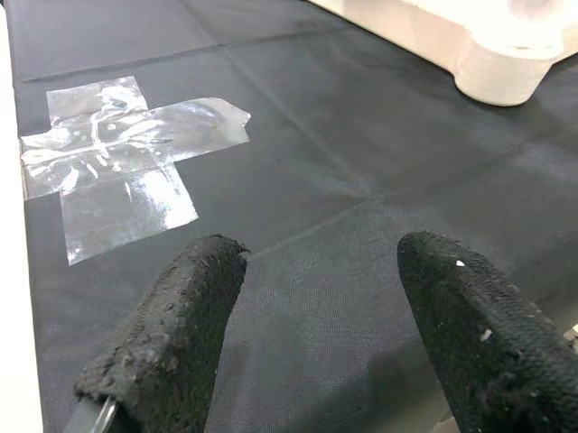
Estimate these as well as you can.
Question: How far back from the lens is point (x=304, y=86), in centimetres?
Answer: about 26.9 cm

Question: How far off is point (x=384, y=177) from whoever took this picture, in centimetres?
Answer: about 20.9 cm

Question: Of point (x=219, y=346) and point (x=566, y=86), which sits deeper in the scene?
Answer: point (x=566, y=86)

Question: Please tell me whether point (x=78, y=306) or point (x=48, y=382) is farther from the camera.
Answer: point (x=78, y=306)

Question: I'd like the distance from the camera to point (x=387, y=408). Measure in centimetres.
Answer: about 13.2 cm

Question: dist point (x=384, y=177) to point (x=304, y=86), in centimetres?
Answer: about 10.4 cm

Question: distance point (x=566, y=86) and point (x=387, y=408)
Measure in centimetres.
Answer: about 29.3 cm

